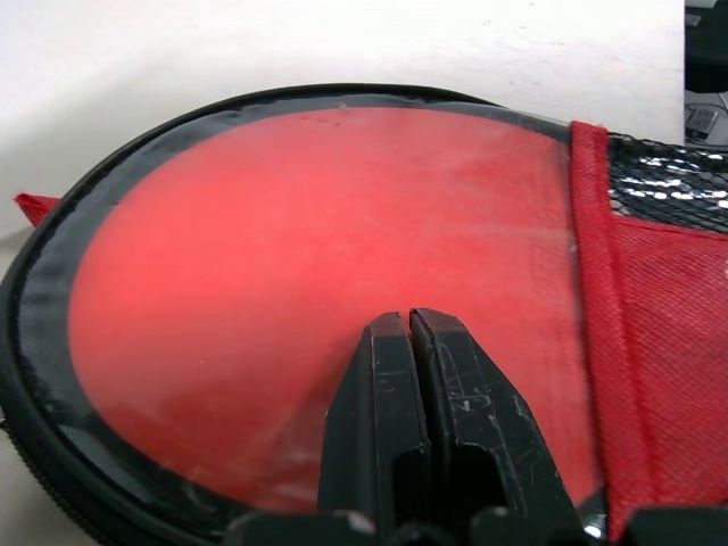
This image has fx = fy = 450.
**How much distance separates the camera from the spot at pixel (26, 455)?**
0.09 m

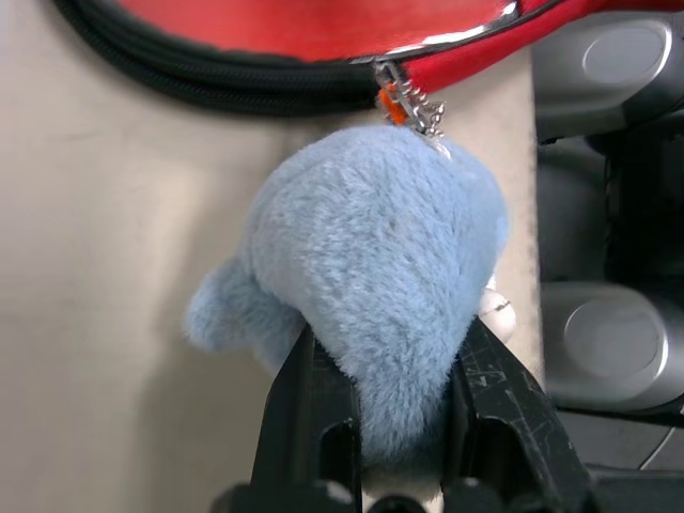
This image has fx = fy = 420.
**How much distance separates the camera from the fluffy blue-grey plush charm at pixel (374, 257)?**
0.07 m

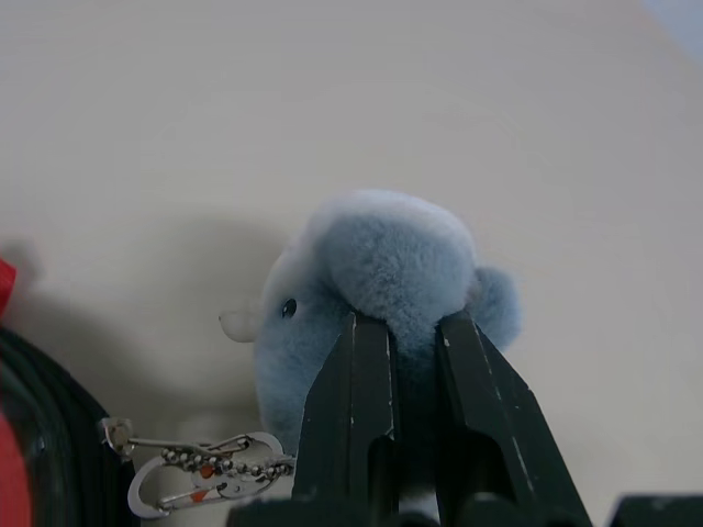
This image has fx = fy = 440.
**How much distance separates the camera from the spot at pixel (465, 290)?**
0.09 m

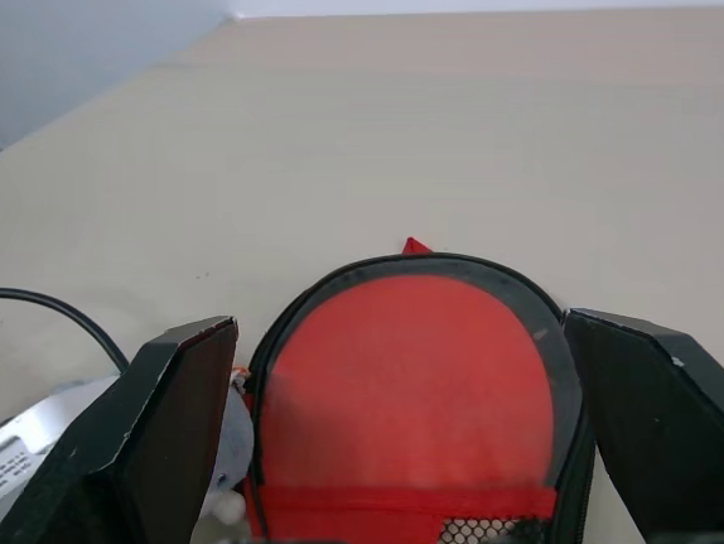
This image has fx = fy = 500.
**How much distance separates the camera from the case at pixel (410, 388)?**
0.25 m

